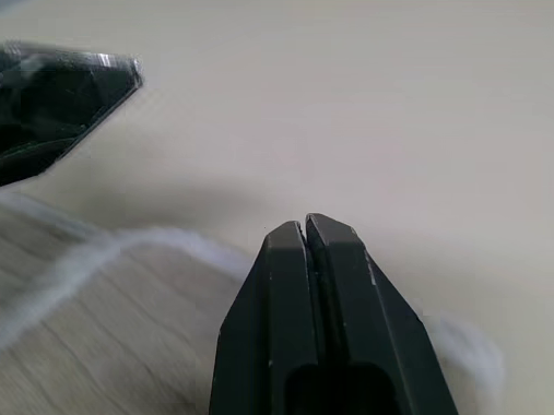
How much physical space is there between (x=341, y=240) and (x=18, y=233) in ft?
0.636

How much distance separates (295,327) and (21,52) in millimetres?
85

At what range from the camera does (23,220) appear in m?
0.217

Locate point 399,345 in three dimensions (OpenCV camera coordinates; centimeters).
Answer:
(1.7, 1.9, 6.1)

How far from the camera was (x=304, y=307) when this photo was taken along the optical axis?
2.57 inches

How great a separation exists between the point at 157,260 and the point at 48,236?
6.5 centimetres

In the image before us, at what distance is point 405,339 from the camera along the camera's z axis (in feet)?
0.205

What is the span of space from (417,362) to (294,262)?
25mm

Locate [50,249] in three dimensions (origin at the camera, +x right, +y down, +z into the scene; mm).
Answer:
(-106, 20, 198)

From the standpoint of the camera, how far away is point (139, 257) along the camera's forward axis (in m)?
0.186

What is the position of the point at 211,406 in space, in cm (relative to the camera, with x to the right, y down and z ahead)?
(-0.8, 2.6, 5.6)

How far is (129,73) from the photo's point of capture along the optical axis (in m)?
0.103

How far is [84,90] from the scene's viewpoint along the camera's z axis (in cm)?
9.9

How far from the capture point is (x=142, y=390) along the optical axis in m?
0.139

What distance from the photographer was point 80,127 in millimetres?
99

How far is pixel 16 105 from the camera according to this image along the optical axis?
0.093m
